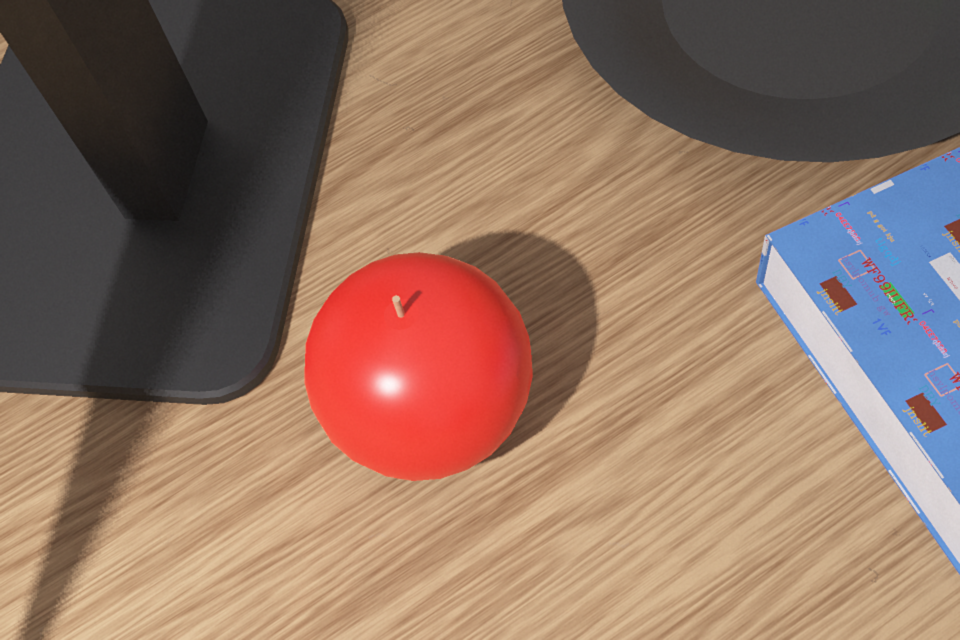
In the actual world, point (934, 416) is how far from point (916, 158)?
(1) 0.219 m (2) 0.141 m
2
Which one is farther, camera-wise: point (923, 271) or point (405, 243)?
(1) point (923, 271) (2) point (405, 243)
2
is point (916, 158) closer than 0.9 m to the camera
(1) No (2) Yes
2
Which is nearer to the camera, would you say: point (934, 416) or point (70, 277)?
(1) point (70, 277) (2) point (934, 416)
2
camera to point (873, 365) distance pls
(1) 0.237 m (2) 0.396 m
2
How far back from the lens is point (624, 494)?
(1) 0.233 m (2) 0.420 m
2
